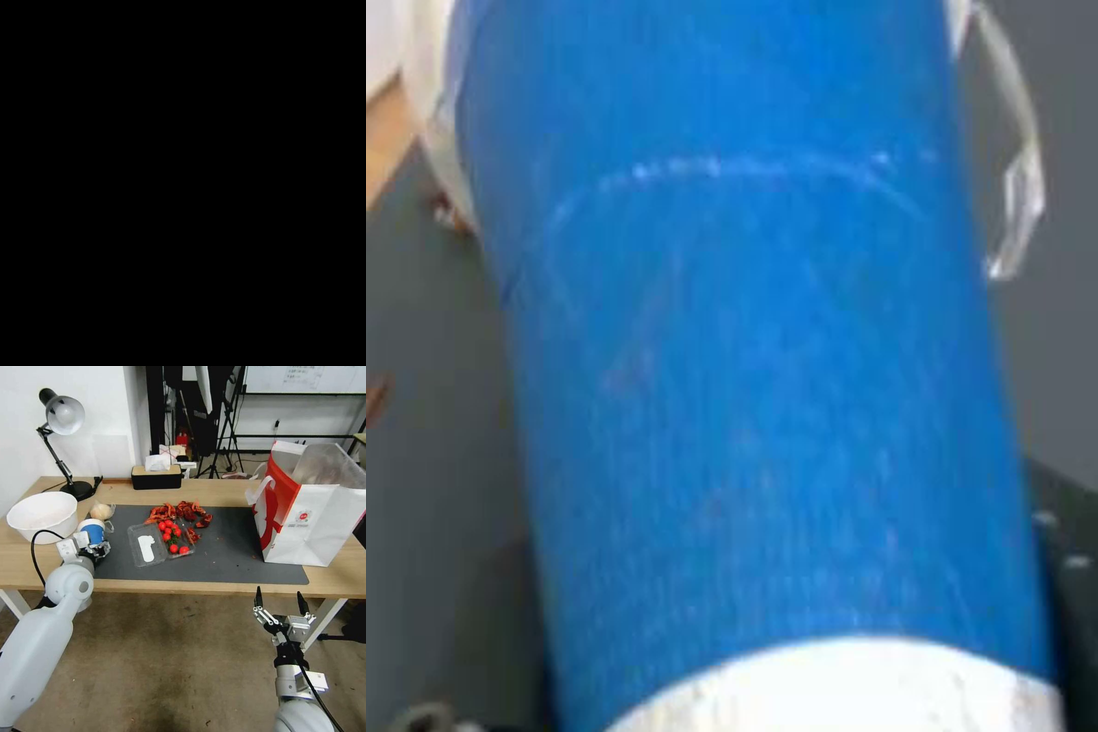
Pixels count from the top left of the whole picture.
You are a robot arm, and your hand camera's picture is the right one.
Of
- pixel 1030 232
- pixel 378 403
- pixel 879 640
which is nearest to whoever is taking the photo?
pixel 879 640

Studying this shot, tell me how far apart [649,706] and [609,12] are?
5.2cm

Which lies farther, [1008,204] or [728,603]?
[1008,204]

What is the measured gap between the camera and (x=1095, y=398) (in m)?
0.180

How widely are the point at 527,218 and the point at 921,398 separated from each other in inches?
1.66

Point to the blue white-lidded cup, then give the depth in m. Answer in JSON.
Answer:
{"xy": [758, 389], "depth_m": 0.079}

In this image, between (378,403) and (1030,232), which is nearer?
(378,403)

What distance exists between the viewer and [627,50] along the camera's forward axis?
3.56 inches

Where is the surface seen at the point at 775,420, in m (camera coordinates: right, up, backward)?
(0.004, -0.004, -0.079)

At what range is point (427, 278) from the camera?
0.599 feet

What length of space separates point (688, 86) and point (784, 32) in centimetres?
1.1

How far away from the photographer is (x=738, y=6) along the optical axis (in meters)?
0.091

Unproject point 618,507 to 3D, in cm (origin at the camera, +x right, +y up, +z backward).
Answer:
(-1.0, -1.0, -8.0)

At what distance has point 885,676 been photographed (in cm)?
7.2

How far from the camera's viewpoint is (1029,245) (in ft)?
0.682

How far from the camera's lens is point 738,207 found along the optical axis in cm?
8.4

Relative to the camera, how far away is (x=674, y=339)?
8.2 centimetres

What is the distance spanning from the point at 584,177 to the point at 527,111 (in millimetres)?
11
